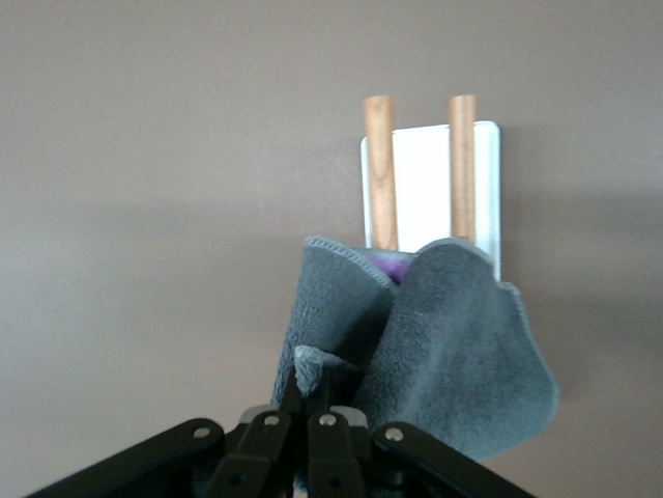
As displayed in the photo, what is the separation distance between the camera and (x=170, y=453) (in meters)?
0.10

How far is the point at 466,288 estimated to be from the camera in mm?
183

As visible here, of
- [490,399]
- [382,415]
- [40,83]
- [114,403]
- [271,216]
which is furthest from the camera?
[114,403]

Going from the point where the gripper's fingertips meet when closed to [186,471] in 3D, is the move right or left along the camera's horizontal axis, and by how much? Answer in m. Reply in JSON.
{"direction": "left", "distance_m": 0.029}

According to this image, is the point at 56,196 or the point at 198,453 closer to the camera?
the point at 198,453

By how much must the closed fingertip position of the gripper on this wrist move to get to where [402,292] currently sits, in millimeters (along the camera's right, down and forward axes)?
(40, -45, 11)

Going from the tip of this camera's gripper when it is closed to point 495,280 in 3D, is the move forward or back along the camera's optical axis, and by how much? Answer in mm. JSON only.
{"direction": "forward", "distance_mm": 56}

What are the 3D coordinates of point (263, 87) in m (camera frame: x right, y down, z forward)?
(-0.063, -0.147, 0.355)

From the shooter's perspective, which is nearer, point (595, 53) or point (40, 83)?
point (595, 53)

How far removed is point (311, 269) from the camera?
17.4 cm

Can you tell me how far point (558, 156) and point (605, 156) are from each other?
0.03 metres

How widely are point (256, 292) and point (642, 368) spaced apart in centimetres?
32.6

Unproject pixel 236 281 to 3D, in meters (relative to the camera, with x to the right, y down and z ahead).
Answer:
(-0.096, 0.028, 0.395)

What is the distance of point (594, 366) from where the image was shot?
31.2 cm

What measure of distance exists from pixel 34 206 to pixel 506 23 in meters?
0.51

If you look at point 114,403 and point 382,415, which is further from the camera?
point 114,403

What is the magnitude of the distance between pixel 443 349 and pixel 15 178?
0.52m

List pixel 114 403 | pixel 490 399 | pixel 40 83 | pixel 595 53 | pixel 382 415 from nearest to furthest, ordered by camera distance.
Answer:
pixel 382 415
pixel 490 399
pixel 595 53
pixel 40 83
pixel 114 403

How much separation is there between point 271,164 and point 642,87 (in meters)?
0.29

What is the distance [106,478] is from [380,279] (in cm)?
12.0

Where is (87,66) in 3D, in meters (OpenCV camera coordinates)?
(-0.252, -0.190, 0.405)

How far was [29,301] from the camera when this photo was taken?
481 millimetres

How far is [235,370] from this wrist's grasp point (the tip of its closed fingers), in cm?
26.9

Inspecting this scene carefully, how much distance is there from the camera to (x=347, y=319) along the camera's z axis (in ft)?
0.56

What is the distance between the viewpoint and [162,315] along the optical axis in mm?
427

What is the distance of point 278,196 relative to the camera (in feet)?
1.21

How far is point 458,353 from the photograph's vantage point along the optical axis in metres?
0.20
